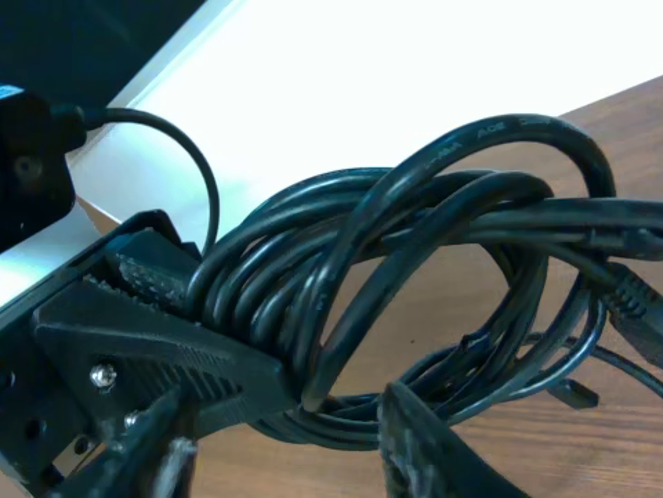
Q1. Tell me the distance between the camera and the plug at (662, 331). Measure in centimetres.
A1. 11.5

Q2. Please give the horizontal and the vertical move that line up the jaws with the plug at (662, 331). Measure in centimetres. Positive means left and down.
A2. (-9.7, -0.3)

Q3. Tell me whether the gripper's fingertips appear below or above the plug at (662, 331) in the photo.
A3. below

